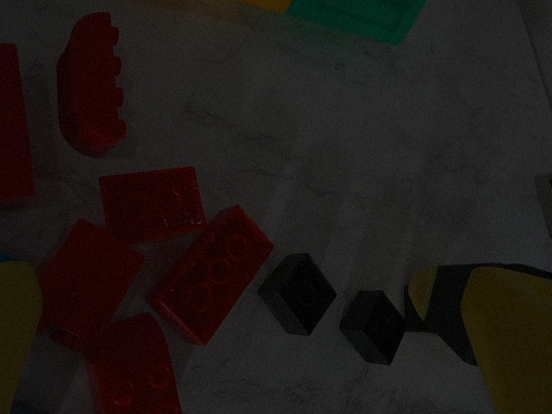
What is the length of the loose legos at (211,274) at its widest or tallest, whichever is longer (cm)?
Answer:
It measures roughly 6.6 centimeters.
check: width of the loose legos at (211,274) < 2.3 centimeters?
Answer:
no
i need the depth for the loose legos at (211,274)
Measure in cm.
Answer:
Maybe 20.6 centimeters.
